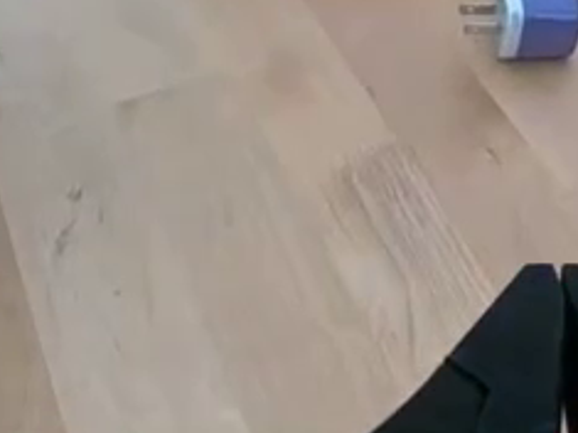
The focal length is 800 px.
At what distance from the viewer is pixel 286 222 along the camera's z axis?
29.7 cm

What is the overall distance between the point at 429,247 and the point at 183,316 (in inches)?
3.39

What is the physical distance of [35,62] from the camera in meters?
0.350

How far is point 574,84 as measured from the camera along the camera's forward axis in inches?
13.03

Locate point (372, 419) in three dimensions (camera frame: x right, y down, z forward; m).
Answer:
(0.026, 0.062, 0.252)

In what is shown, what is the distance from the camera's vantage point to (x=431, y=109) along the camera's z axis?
0.327m

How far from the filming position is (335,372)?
0.859 ft

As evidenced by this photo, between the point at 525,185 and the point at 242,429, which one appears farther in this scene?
the point at 525,185

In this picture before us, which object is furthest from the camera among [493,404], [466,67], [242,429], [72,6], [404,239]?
[72,6]

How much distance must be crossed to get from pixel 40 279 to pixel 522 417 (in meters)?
0.246

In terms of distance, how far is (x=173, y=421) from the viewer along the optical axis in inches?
10.10

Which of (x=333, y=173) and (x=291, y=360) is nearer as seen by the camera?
(x=291, y=360)

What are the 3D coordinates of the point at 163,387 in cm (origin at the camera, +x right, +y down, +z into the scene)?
(-3.6, 5.2, 26.3)

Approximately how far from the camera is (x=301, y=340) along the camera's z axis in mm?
269

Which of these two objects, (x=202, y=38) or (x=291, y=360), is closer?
(x=291, y=360)

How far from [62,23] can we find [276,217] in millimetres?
137

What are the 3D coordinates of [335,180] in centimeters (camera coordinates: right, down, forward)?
(1.9, -1.4, 30.7)

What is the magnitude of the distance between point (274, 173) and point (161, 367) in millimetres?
83

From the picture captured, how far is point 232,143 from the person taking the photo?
1.051ft

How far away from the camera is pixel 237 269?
0.941 feet

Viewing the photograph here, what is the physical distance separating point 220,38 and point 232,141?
5.9cm

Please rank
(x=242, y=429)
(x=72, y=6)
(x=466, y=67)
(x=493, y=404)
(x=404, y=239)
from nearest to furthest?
(x=493, y=404)
(x=242, y=429)
(x=404, y=239)
(x=466, y=67)
(x=72, y=6)

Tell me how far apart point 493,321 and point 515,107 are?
25.9cm
